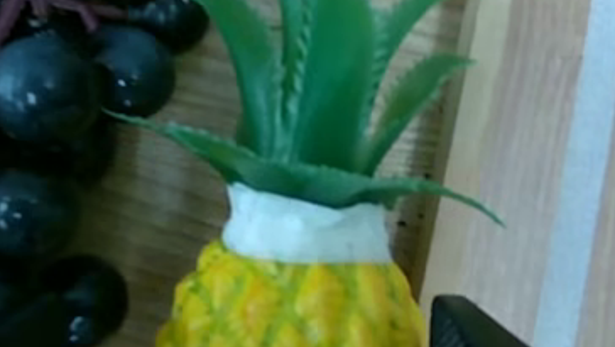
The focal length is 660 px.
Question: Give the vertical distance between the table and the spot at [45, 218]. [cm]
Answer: 5.0 cm

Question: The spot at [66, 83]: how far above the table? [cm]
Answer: 5.3 cm

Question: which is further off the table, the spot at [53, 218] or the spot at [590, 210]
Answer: the spot at [53, 218]

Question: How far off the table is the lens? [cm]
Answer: 17.7 cm

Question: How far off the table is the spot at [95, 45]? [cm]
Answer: 3.8 cm

